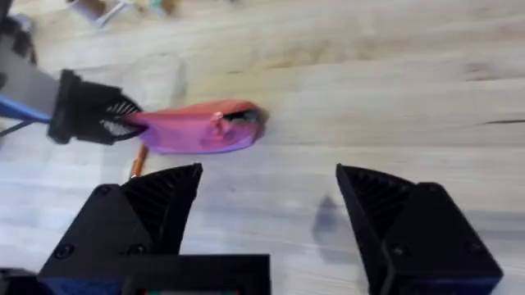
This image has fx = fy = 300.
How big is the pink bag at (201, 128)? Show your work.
Physical size ≈ 20.3 cm
Opposite edges: (139, 136), (258, 122)
Size in the image = √((258 − 139)² + (136 − 122)²) = 120 px
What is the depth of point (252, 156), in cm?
48.4
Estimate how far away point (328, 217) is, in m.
0.420
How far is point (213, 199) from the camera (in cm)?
49.0
